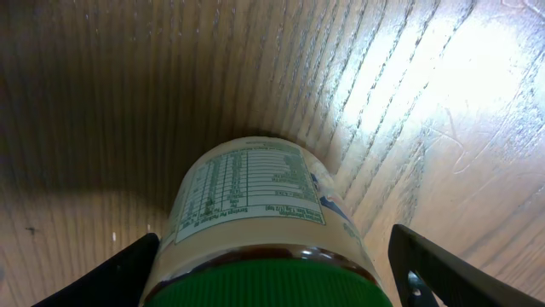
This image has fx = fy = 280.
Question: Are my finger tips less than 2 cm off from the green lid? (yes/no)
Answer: no

